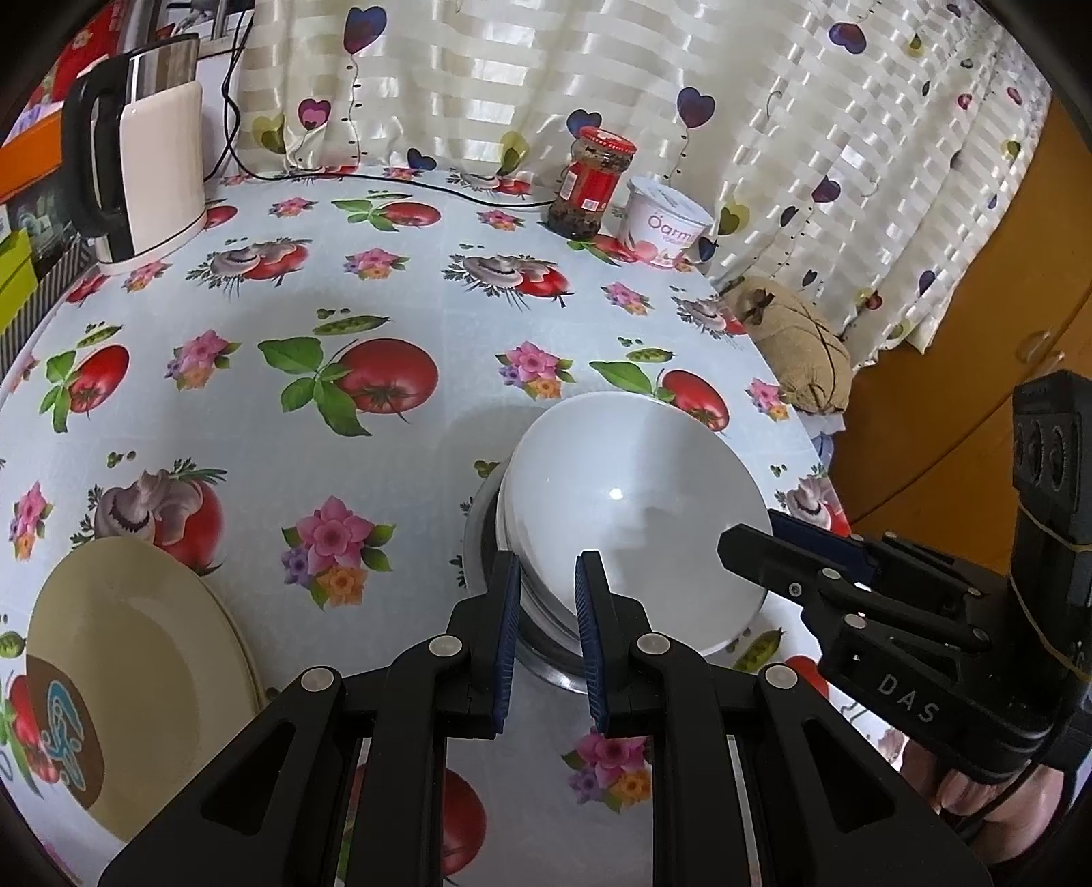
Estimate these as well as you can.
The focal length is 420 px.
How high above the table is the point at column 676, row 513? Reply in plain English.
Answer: Relative to the table, the height of the point at column 676, row 513 is 5.9 centimeters.
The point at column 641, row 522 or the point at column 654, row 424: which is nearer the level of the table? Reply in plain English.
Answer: Of the point at column 641, row 522 and the point at column 654, row 424, the point at column 641, row 522 is lower.
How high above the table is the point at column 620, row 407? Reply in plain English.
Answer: Relative to the table, the height of the point at column 620, row 407 is 8.6 centimeters.
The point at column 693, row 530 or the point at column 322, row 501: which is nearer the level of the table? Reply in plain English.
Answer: Of the point at column 693, row 530 and the point at column 322, row 501, the point at column 322, row 501 is lower.
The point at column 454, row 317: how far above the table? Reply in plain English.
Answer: Relative to the table, the height of the point at column 454, row 317 is 0.0 centimeters.
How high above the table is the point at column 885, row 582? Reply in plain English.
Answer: Relative to the table, the height of the point at column 885, row 582 is 11.5 centimeters.
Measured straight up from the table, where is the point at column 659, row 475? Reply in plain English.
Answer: Relative to the table, the height of the point at column 659, row 475 is 6.5 centimeters.
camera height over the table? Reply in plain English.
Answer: The camera is 20.1 centimeters above the table.
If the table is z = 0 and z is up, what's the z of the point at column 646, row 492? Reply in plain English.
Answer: Measured up from the table, the point at column 646, row 492 is at 5.8 centimeters.
